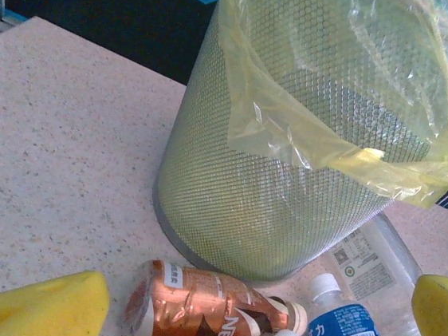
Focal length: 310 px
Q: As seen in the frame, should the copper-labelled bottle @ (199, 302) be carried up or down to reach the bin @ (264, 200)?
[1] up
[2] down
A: 1
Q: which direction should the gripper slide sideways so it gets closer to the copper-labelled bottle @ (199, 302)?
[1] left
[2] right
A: 1
